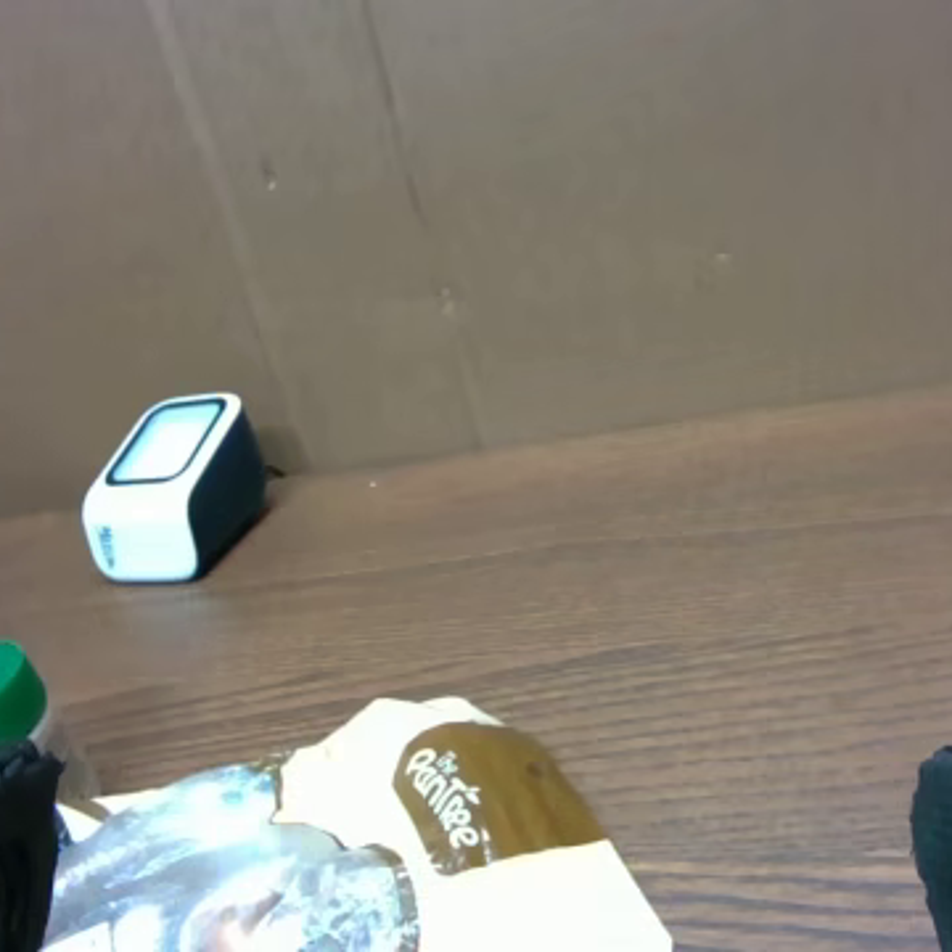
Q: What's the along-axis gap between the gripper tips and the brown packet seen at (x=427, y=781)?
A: roughly 0.163 meters
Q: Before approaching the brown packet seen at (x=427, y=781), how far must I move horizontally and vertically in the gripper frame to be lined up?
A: 0.029 meters left, then 0.158 meters down
